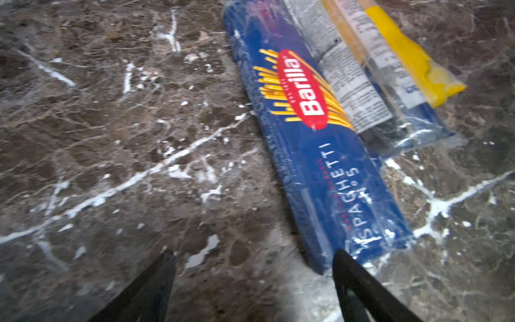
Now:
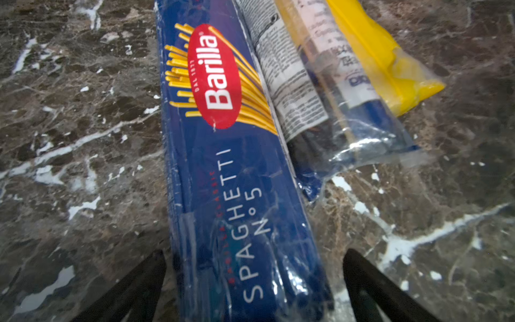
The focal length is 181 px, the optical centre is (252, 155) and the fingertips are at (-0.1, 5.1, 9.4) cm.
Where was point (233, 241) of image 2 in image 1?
[345, 203]
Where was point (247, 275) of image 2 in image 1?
[359, 223]
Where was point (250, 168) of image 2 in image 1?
[346, 155]
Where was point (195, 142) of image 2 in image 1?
[300, 140]
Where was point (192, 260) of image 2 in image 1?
[316, 219]
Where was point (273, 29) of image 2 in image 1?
[337, 49]
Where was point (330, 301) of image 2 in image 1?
[412, 235]
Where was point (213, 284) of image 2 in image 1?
[335, 231]
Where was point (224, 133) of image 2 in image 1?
[322, 132]
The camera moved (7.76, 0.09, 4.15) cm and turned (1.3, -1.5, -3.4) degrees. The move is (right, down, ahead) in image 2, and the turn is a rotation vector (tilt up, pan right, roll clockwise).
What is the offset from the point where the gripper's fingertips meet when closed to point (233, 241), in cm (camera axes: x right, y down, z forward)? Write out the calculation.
In image 1: (345, 203)
Lens distortion: small
Corrected for the turn = (345, 203) rotated by (-1.3, 1.5, 3.4) degrees = (349, 214)
Disparity in x = 349 - 233 = 116 px
Pixels from centre = 349 - 252 = 97 px
Depth = (focal length * move right - pixels from centre * move ahead) / disparity = (181 * 7.76 - 97 * 4.15) / 116 = (1404.56 - 402.55) / 116 = 1002.01 / 116 = 8.6 cm
Right of the camera ≈ -0.9 cm
Down from the camera ≈ 3.8 cm
Offset = (right, down, depth) - fingertips = (-0.9, 3.8, 8.6) - (-0.1, 5.1, 9.4) = (-0.8, -1.3, -0.8) cm
Is that point where the fingertips would close? maybe
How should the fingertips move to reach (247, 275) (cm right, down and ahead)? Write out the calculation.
In image 1: (359, 223)
Lens distortion: small
Corrected for the turn = (359, 223) rotated by (-1.3, 1.5, 3.4) degrees = (362, 235)
Disparity in x = 362 - 247 = 115 px
Pixels from centre = 362 - 252 = 110 px
Depth = (focal length * move right - pixels from centre * move ahead) / disparity = (181 * 7.76 - 110 * 4.15) / 115 = (1404.56 - 456.5) / 115 = 948.06 / 115 = 8.2 cm
Right of the camera ≈ -0.2 cm
Down from the camera ≈ 5.1 cm
Offset = (right, down, depth) - fingertips = (-0.2, 5.1, 8.2) - (-0.1, 5.1, 9.4) = (-0.1, 0.0, -1.2) cm
Is that point where the fingertips would close? yes
